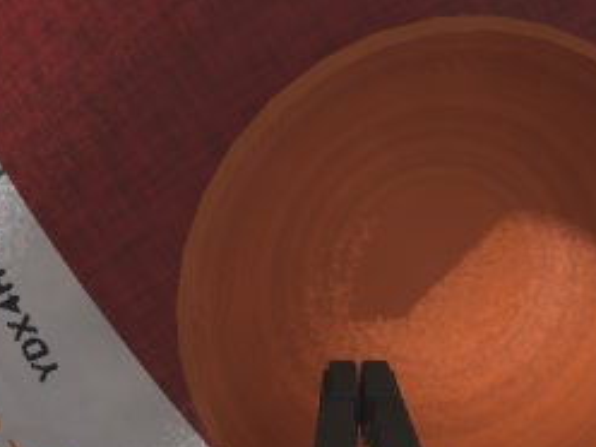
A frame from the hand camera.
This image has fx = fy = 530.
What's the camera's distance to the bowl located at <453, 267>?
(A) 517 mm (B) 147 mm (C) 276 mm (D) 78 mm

(B)

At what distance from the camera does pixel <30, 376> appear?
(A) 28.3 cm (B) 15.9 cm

(B)

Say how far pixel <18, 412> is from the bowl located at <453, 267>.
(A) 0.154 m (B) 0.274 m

(A)

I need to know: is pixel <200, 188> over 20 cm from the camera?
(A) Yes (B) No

(B)

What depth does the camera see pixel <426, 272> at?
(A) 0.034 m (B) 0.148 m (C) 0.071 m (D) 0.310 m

(B)

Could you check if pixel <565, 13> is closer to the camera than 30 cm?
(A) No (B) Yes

(B)

